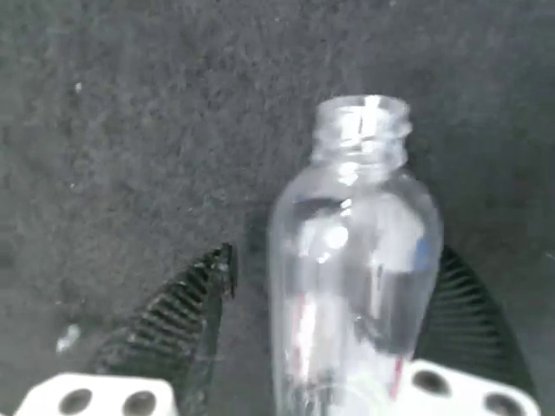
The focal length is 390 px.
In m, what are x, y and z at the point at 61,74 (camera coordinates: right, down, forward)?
(-0.057, -0.035, 0.107)

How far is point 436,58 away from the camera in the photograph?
10.0cm

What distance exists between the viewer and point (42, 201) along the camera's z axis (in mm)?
126

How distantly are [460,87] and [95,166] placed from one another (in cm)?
10.5

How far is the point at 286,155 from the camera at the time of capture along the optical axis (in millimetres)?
113

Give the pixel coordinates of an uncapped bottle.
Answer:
(355, 200)

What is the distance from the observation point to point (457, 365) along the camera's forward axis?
0.08 metres

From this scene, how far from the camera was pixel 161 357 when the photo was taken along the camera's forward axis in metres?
0.09

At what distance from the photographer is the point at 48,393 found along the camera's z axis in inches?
2.89

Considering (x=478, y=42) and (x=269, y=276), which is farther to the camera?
(x=269, y=276)

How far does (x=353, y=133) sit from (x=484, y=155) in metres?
0.04

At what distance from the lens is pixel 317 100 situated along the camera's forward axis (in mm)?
106

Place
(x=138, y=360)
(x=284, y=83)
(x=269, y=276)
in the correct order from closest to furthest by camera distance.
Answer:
(x=138, y=360) → (x=284, y=83) → (x=269, y=276)

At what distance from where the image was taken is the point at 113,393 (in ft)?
0.24

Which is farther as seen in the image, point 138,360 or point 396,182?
point 396,182

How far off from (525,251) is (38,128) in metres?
0.15

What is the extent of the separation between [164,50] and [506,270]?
0.404ft

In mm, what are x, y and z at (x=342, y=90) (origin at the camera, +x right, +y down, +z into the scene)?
(19, -30, 105)
